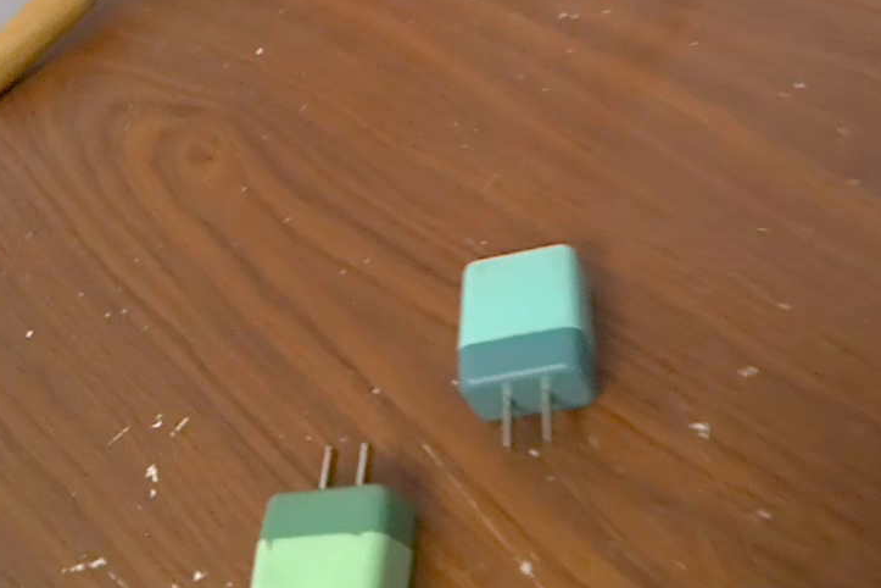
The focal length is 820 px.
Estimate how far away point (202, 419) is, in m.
0.307
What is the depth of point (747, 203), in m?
0.299
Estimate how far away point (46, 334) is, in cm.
35.4
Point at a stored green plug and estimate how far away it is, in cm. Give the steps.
Position in the image: (338, 537)
Opposite edges: (256, 554), (409, 576)
Span in the image = sqrt((409 - 256)^2 + (576 - 554)^2) = 155 px
Actual span: about 4.5 cm
Distance from the camera = focal length * actual span / span in the image = 820 * 4.5 / 155 = 23.8 cm
